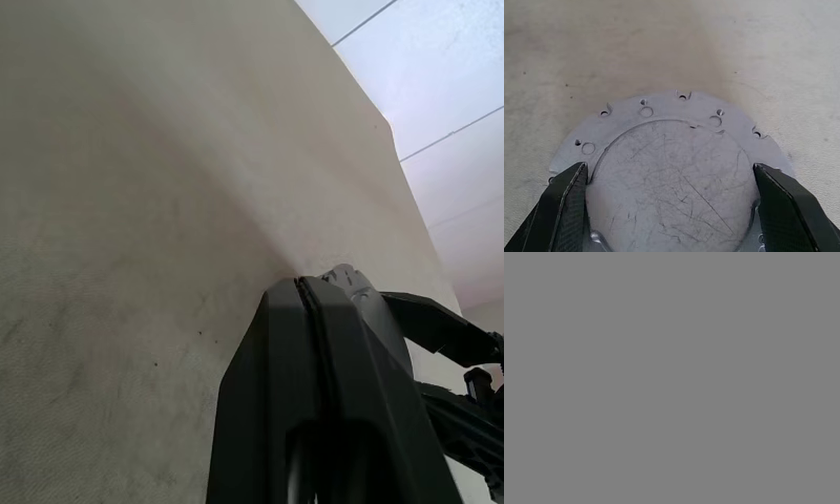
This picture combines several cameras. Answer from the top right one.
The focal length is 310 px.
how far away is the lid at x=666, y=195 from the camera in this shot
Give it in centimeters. About 9.8cm.
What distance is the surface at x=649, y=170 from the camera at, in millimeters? About 102mm from the camera.
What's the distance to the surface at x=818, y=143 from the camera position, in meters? 0.139m.
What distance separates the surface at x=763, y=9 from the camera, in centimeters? The surface at x=763, y=9 sits about 18.2cm away.
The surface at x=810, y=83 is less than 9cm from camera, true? No
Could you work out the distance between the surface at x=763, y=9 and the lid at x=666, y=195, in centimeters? Around 13.2cm.
